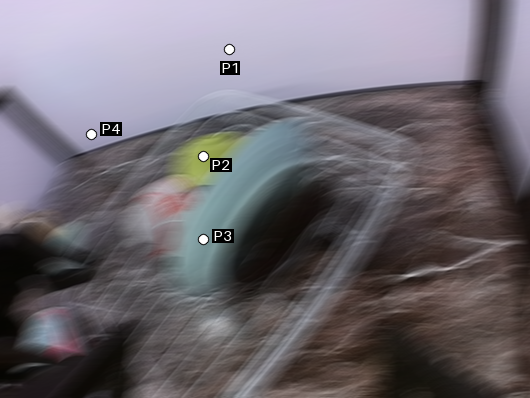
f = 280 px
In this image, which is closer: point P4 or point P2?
point P2

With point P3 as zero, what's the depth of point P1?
26.9 cm

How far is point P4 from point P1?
54.4 cm

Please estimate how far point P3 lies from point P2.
17.2 cm

